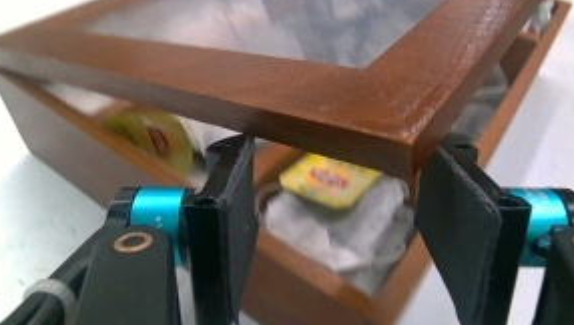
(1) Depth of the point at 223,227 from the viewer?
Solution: 3.1 in or so.
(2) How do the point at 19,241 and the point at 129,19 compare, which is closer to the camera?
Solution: The point at 19,241 is in front.
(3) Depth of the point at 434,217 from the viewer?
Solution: It's 3.9 in away.
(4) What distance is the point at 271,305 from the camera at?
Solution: Close to 5.8 in.
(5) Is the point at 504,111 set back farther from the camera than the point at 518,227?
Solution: yes
